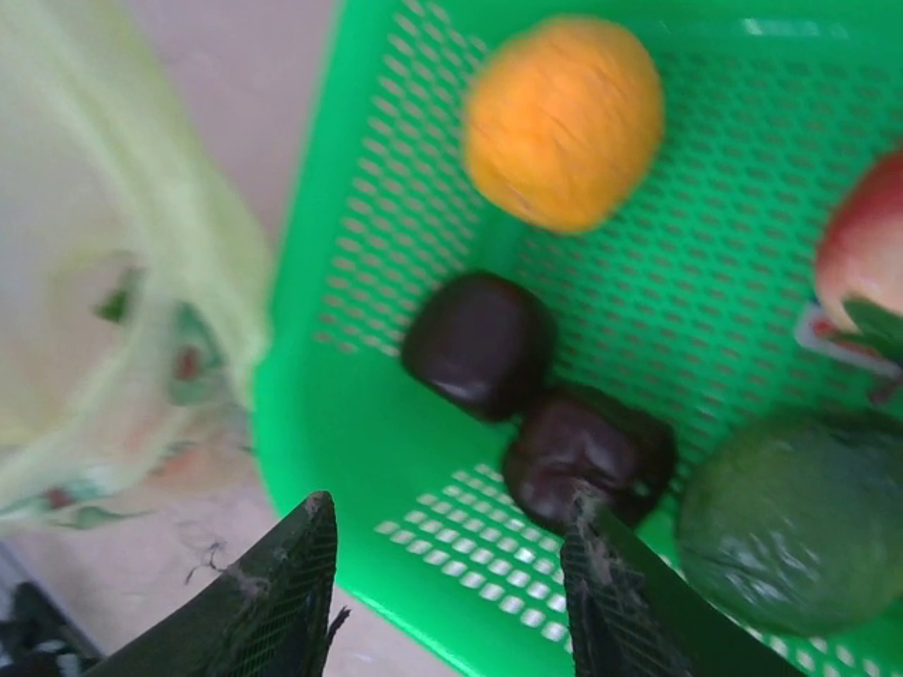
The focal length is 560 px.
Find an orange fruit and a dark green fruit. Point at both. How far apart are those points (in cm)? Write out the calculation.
Orange fruit: pixel (565, 120), depth ≈ 17.9 cm
Dark green fruit: pixel (797, 514), depth ≈ 15.0 cm
Offset across the image ≈ 13.1 cm
Depth offset = 17.9 - 15.0 = 2.9 cm
Distance = sqrt(offset across the image^2 + depth offset^2) = sqrt(13.1^2 + 2.9^2) = 13.4 cm
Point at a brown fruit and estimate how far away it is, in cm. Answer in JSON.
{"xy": [584, 452], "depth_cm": 18.7}
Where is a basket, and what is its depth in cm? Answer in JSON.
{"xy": [304, 381], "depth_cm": 20.8}
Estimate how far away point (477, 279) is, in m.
0.217
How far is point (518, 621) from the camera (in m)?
0.165
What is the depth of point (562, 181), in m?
0.178
